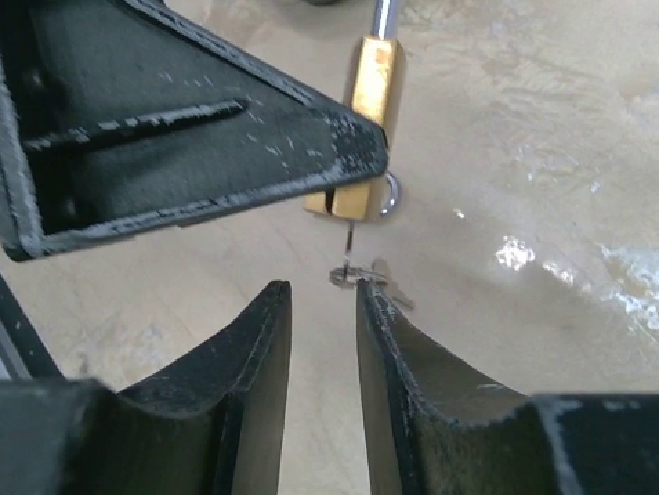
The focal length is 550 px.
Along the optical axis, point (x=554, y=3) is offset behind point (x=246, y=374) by 20.5 cm.
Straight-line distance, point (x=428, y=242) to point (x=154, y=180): 18.8 cm.
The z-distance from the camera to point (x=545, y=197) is 26.4 cm.
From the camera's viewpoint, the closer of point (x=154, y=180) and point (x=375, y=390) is point (x=375, y=390).
